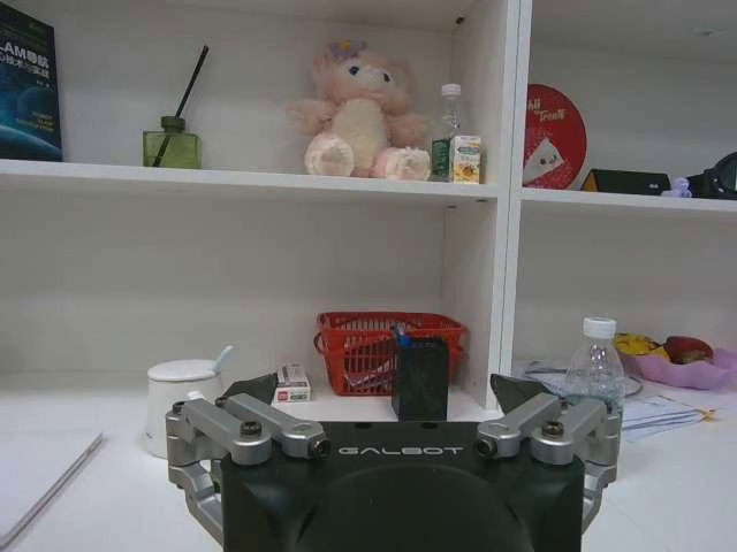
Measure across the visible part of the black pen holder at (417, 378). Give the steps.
Real span ≈ 7.6 cm
Edge pixels: (394, 377), (448, 380)
Span in the image = sqrt((448 - 394)^2 + (380 - 377)^2) = 54 px
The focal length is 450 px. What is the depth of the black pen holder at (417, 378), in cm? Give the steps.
Distance from the camera = focal length * real span / span in the image = 450 * 7.6 / 54 = 63.3 cm
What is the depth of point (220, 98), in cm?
81.5
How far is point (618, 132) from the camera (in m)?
0.946
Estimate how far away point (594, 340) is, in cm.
49.0
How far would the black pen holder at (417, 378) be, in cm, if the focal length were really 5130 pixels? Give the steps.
Distance from the camera = focal length * real span / span in the image = 5130 * 7.6 / 54 = 722.0 cm
